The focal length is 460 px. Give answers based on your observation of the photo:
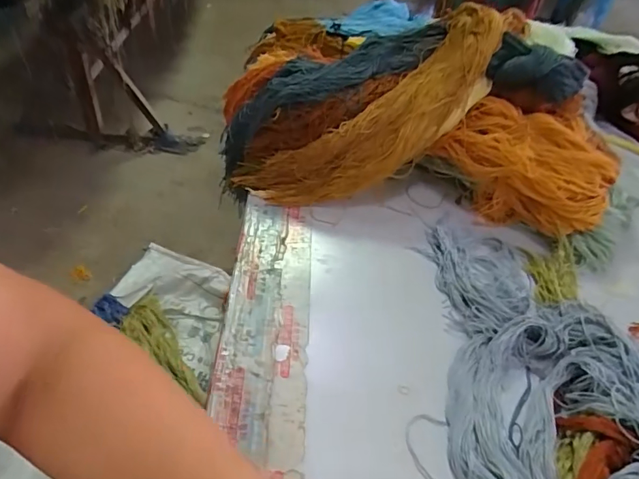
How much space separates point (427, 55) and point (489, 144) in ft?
0.460

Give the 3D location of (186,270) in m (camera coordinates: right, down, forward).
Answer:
(-0.355, 0.083, 1.210)

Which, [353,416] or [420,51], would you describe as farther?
[420,51]

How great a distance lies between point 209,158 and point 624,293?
4.270 feet

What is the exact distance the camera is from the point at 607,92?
77.4cm

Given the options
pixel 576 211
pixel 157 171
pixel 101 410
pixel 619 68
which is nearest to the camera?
pixel 101 410

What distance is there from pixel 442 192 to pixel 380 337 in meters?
0.259

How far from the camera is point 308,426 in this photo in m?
0.385

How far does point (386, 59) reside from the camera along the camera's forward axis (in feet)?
1.923

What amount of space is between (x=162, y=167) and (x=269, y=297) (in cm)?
125.6

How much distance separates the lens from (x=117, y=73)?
1.503m

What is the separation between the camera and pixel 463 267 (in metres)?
0.516

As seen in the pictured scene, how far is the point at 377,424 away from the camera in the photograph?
1.286ft

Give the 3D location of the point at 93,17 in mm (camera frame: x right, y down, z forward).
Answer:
(-660, -647, 1304)

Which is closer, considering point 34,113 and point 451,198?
point 451,198

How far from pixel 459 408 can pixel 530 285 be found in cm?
20.0

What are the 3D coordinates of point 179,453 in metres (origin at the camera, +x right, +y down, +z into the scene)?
(-0.083, 0.128, 0.271)

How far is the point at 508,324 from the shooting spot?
449 mm

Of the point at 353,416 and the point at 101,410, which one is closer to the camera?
the point at 101,410

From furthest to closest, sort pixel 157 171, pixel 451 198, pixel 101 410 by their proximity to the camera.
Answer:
1. pixel 157 171
2. pixel 451 198
3. pixel 101 410

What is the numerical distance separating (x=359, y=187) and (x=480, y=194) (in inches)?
5.93

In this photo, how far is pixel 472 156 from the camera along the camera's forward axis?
0.554 meters

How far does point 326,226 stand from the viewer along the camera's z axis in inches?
22.05
